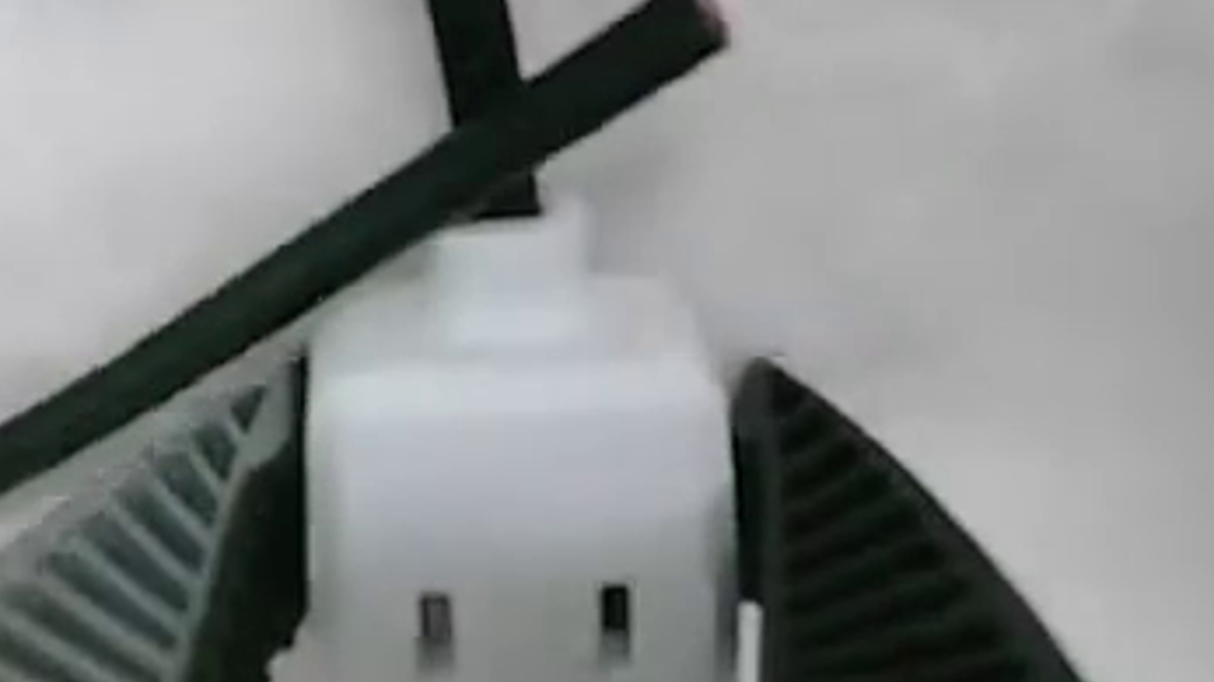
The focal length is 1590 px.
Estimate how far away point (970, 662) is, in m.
0.096
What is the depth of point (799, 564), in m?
0.105
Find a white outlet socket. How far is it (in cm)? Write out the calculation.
Position in the image: (523, 680)
Edges: (306, 585), (739, 585)
Size in the image = 739 − 306 = 433 px
Physical size ≈ 3.1 cm
Distance = focal length × physical size / size in the image = 1590 × 3.1 / 433 = 11.4 cm
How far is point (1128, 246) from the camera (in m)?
0.122
